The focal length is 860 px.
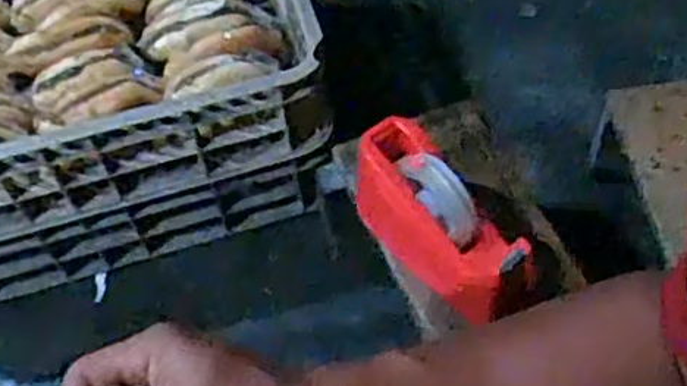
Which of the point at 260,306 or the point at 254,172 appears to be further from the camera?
the point at 260,306

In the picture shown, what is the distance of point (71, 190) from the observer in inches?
37.06

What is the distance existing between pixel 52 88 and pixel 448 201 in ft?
1.67

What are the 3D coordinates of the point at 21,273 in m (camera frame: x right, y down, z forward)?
(-0.375, 0.093, 1.042)

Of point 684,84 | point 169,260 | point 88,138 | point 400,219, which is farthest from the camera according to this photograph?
point 169,260

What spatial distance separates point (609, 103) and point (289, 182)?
391mm

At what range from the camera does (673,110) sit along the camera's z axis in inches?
38.03

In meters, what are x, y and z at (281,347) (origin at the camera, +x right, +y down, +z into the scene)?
(-0.072, 0.180, 1.028)

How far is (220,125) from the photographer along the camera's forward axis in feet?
3.04

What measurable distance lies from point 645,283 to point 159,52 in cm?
69.2

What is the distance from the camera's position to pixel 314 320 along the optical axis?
1.04 meters

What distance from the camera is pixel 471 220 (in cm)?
74.8

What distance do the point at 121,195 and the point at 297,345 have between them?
0.875 ft

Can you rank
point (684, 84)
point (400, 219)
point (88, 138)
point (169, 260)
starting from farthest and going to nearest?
point (169, 260)
point (684, 84)
point (88, 138)
point (400, 219)

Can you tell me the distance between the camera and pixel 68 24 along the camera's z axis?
103.6 cm

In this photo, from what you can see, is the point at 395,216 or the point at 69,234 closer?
the point at 395,216

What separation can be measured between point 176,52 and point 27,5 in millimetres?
224

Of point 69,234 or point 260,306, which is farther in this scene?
point 260,306

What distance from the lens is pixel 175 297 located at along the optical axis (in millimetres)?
1148

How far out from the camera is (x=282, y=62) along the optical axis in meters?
0.98

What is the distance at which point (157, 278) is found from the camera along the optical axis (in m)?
1.13

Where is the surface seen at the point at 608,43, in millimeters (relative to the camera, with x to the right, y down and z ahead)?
(405, -229, 1285)

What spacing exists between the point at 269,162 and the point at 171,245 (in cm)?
17.6
